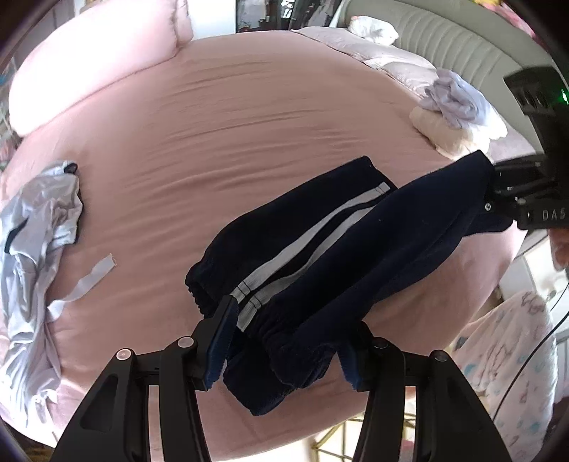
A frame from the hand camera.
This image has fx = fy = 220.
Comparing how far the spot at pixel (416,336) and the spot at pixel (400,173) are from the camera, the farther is the spot at pixel (400,173).
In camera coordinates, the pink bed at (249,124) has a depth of 26.9 cm.
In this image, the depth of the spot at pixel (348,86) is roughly 36.1 cm.
